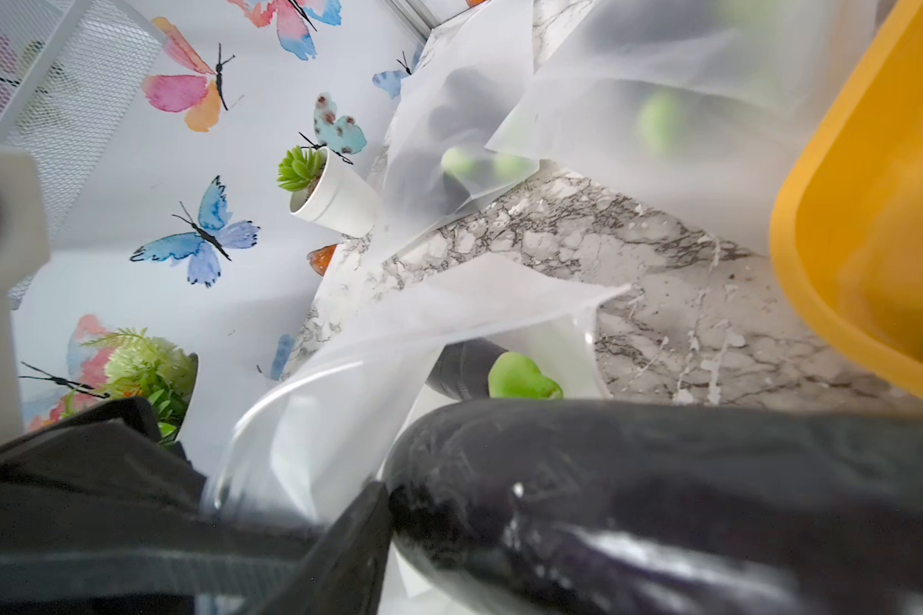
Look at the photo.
Looking at the image, is the bag at (680, 99) situated on the gripper's left or right?
right
In the gripper frame, how far must I translate up or down so I'm aligned with the bag at (680, 99) in m? Leave out the unit. Use signs: + is down.
-0.086
tcp to the bag at (680, 99) along the approach axis, how far
Use m. Leave out the unit.
0.182
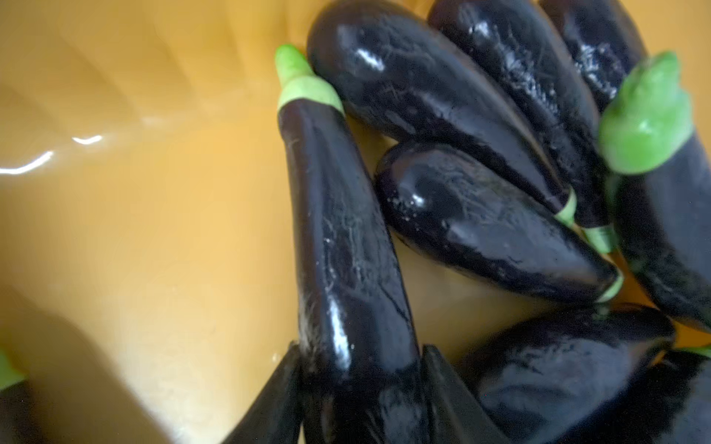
Looking at the image, is the slim eggplant at (504, 33) situated on the gripper's left or right?
right
In the gripper frame, how far must I translate up or down so I'm aligned with the slim eggplant at (504, 33) in m? Leave out the unit. Positive means down.
-0.106
tcp to the slim eggplant at (504, 33) along the approach axis, how far
Use m. Leave out the unit.
0.059
